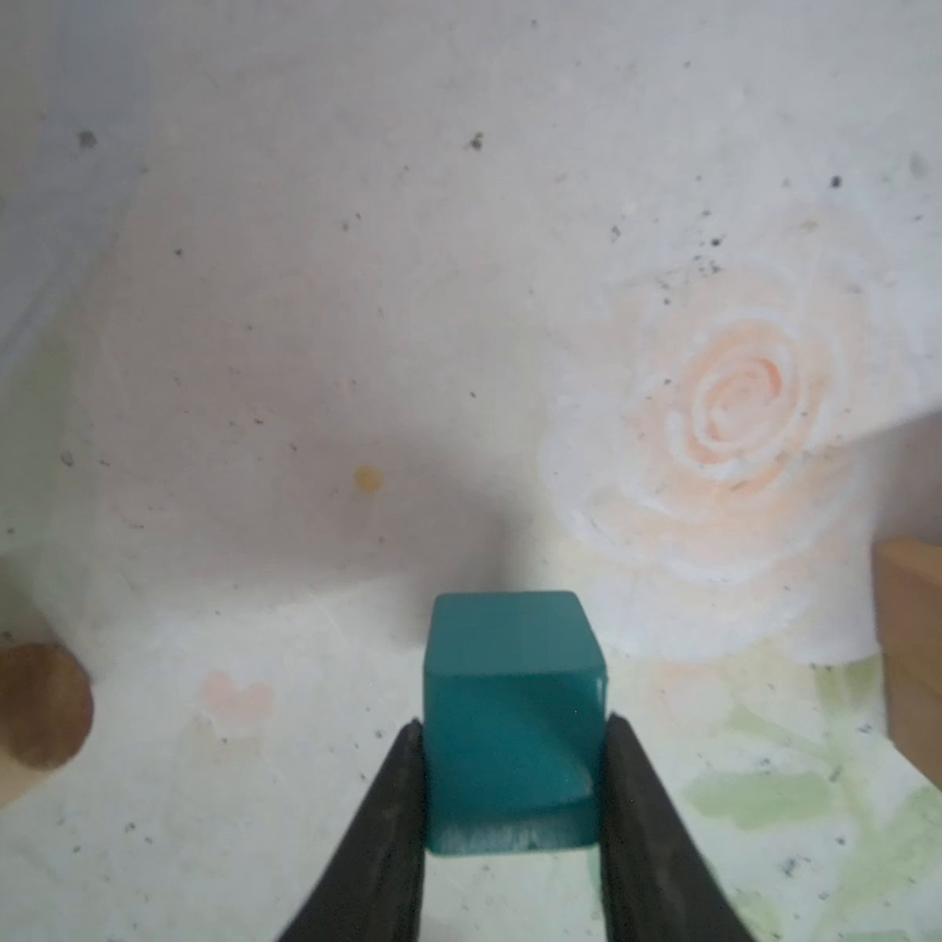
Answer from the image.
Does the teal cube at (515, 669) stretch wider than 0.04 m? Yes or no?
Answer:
no
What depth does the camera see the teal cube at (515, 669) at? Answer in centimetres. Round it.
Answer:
8 cm
